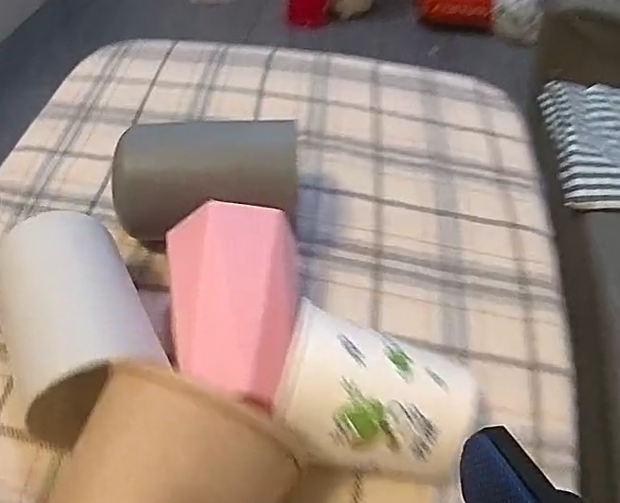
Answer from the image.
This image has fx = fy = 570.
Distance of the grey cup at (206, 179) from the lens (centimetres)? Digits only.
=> 29.9
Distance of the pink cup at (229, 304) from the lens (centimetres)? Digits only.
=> 24.3
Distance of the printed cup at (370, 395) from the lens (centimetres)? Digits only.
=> 21.6
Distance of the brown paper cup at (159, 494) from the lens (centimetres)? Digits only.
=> 16.8
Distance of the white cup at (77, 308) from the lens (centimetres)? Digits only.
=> 22.2
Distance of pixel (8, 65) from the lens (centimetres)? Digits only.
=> 141.4
